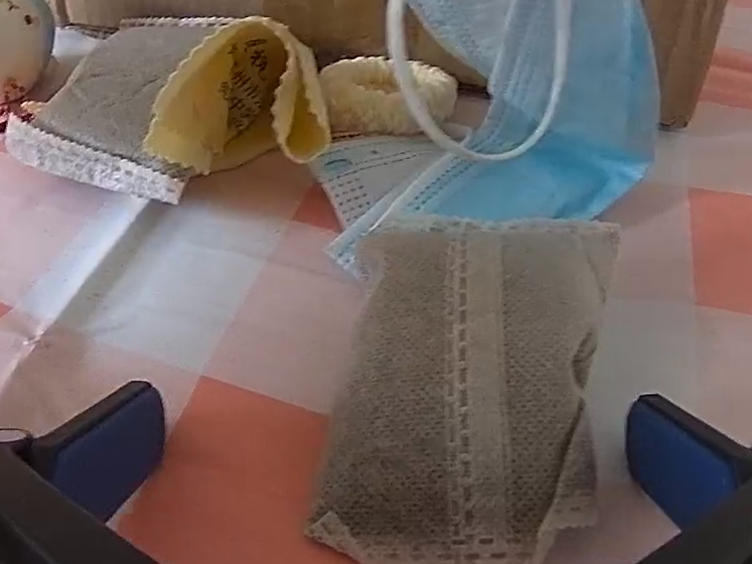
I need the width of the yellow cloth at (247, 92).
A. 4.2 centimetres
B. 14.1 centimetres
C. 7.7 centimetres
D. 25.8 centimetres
A.
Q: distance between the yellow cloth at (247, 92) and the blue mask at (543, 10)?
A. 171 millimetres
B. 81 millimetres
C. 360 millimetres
B.
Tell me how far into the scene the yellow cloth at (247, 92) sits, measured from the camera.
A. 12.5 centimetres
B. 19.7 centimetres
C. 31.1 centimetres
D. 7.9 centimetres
B.
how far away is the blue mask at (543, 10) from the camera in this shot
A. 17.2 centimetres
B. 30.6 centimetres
A.
